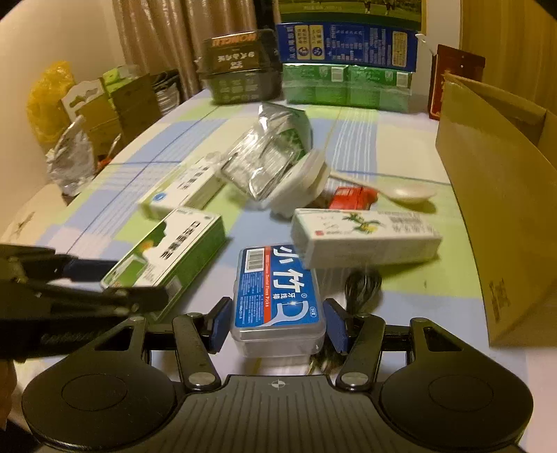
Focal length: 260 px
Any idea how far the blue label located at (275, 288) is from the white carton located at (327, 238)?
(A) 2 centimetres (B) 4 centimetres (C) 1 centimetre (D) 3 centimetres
(B)
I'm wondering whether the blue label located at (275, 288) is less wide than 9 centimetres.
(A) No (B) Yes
(B)
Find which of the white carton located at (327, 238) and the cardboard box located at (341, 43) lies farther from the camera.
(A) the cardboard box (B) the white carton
(A)
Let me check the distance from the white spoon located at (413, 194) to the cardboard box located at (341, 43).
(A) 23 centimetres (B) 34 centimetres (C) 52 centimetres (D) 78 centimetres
(B)
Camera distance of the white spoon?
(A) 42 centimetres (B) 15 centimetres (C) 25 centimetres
(C)
